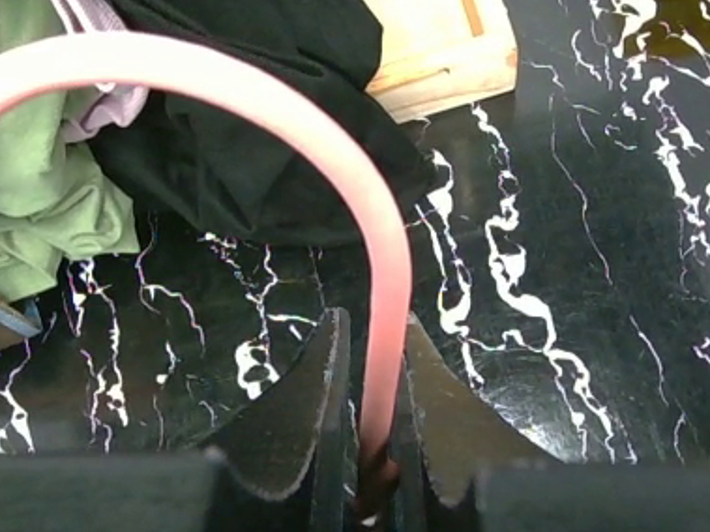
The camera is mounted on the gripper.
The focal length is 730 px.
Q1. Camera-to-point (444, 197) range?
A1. Approximately 47.0 cm.

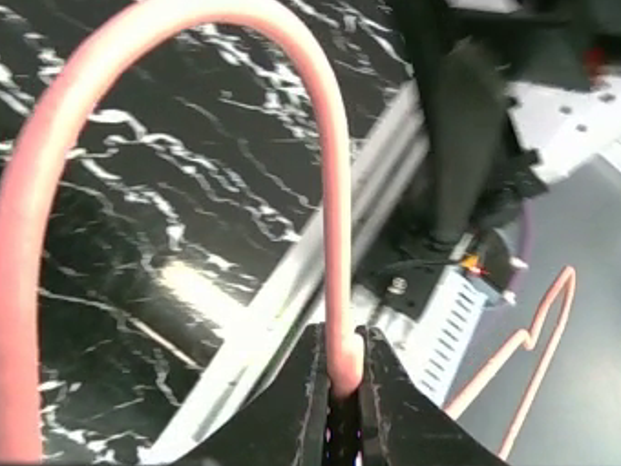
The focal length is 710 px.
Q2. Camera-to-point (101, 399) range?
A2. Approximately 47.2 cm.

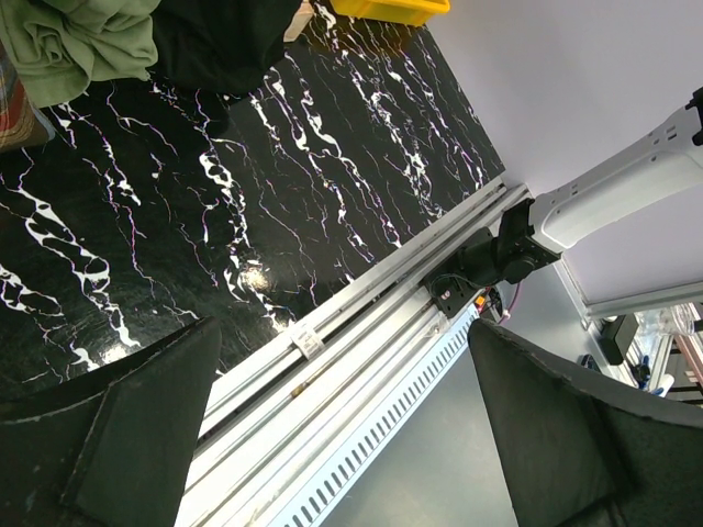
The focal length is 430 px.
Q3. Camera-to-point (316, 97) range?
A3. Approximately 57.6 cm.

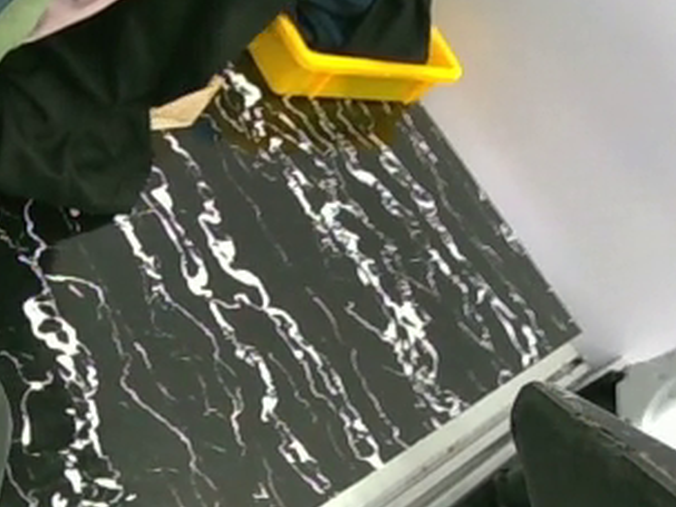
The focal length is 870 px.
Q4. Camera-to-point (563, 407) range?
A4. Approximately 13.3 cm.

